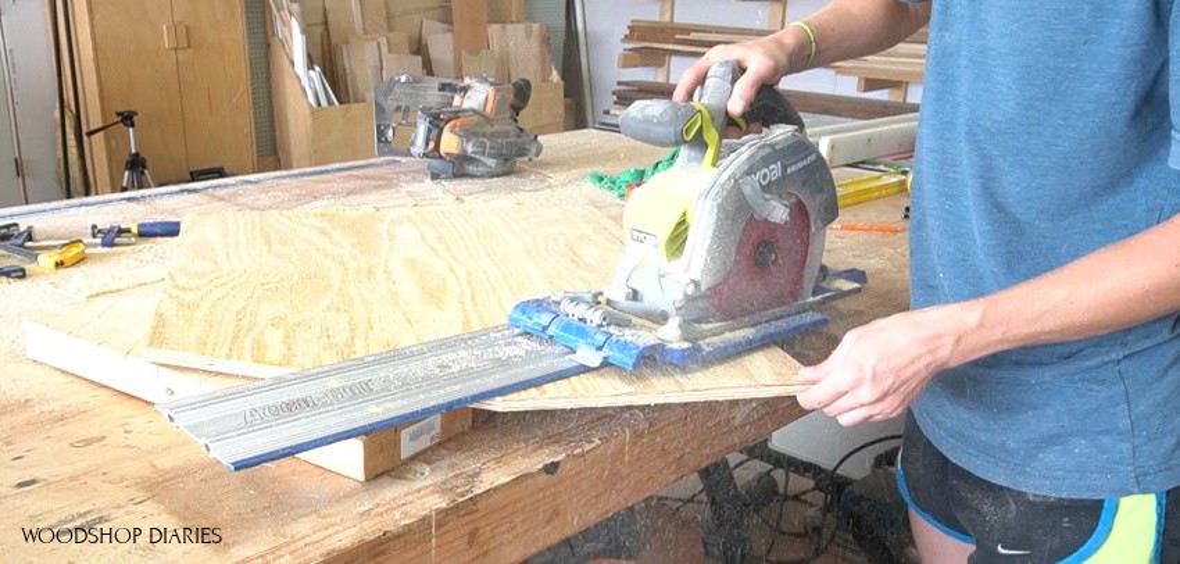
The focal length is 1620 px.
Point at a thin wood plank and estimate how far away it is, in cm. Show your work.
Pixel: (411, 291)
Opposite edges: (172, 274), (794, 363)
Size in the image = sqrt((794 - 172)^2 + (363 - 274)^2) = 628 px
Physical size ≈ 70.0 cm
Depth = focal length * physical size / size in the image = 1620 * 70.0 / 628 = 180.6 cm
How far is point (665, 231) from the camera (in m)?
1.622
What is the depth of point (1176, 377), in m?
1.559
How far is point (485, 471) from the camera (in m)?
1.513
